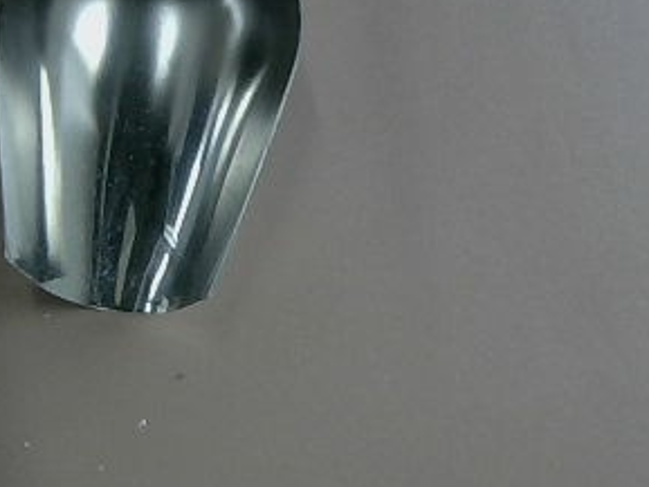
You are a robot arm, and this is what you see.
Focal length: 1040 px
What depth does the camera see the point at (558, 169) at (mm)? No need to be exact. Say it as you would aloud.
Three hundred eighty-seven millimetres
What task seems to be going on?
Possibly scooping, but it's not clear.
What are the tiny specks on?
The plain grey-brown surface.
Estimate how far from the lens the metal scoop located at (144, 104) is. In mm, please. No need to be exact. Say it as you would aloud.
Three hundred forty-nine millimetres
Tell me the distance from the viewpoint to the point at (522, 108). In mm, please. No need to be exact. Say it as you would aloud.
Three hundred eighty-seven millimetres
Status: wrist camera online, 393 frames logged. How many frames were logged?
393 frames.
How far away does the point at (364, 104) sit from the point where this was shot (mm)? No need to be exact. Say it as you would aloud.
Three hundred eighty-two millimetres
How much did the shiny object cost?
Can't tell from the photo.
